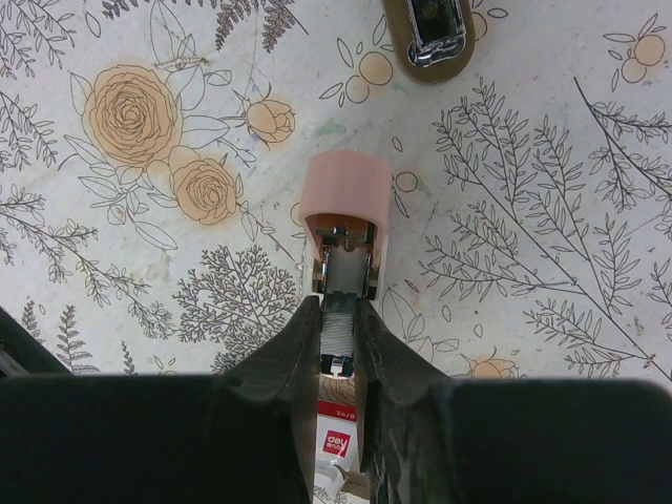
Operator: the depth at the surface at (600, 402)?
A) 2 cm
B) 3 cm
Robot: B
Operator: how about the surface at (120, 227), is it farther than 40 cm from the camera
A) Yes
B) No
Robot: B
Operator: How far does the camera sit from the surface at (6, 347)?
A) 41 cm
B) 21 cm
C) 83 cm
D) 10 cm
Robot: B
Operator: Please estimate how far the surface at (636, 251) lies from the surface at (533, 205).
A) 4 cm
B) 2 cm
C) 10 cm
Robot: A
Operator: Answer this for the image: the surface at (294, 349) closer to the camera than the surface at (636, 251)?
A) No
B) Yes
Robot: B
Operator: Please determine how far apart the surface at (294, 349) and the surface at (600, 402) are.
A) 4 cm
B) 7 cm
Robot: B
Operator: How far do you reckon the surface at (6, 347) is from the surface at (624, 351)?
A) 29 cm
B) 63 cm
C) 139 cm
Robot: A
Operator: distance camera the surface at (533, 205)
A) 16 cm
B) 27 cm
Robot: A
